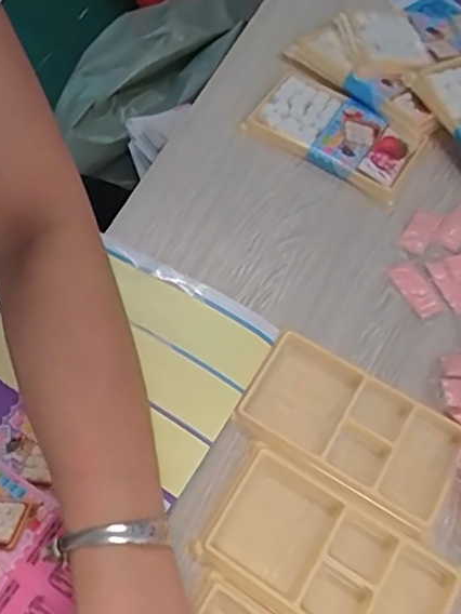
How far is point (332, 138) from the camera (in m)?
0.497
